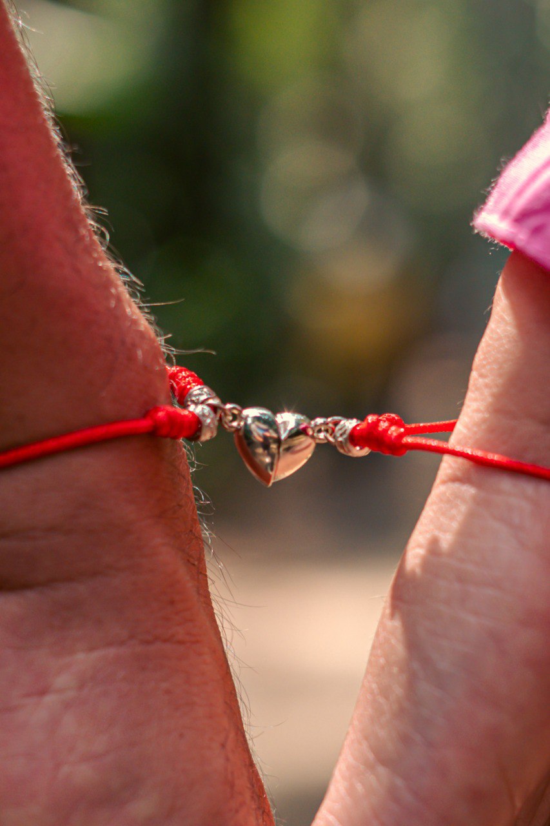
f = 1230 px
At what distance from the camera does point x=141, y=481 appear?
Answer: about 19.7 centimetres
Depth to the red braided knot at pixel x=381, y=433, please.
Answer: about 22.1 centimetres
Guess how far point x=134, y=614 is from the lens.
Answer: about 19.2 centimetres
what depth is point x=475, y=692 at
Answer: about 20.0 centimetres
